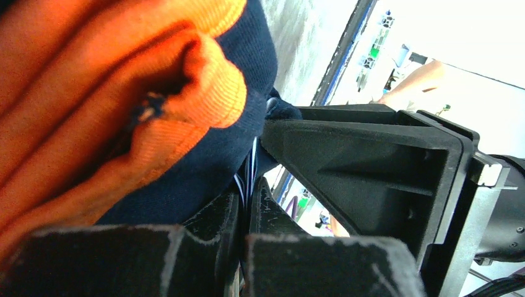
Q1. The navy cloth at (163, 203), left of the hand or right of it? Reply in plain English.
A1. The lateral correction needed for the navy cloth at (163, 203) is to the left.

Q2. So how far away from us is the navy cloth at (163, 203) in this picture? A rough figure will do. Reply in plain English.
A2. In this image, the depth of the navy cloth at (163, 203) is roughly 3 in.

